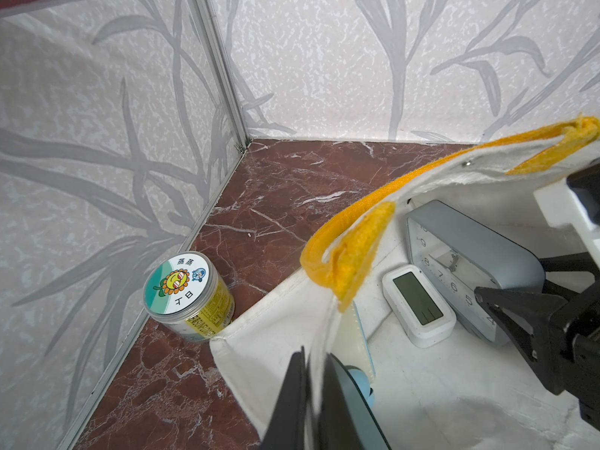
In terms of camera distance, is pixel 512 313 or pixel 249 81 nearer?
pixel 512 313

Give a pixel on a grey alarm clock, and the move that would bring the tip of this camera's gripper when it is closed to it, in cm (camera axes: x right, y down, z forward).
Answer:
(473, 249), offset (15.9, -2.8, 13.4)

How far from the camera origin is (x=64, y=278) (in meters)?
0.333

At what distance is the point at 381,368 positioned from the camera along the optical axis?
27.9 cm

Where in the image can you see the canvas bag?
(278, 335)

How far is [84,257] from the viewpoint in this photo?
35.4cm

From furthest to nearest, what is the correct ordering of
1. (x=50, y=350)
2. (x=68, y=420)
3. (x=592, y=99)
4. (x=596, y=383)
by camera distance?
(x=592, y=99), (x=68, y=420), (x=50, y=350), (x=596, y=383)

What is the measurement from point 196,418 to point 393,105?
24.40 inches

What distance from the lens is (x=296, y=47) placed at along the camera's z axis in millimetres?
519

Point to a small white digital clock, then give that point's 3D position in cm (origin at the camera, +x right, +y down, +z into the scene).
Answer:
(417, 299), at (14.3, 8.5, 29.8)

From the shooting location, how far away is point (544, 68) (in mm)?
444

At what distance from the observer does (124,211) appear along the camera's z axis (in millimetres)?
403

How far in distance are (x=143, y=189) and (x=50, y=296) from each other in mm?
181

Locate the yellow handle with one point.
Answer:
(347, 252)

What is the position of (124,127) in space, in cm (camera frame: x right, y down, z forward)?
(-26.2, -13.7, 39.2)

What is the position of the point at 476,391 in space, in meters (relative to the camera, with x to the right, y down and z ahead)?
(0.176, 0.154, 0.241)

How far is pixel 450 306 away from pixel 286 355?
21.5cm

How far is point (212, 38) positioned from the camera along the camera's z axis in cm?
51.4

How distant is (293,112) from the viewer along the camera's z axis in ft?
2.038

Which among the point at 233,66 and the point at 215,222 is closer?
the point at 215,222

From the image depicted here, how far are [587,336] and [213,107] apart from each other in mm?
654
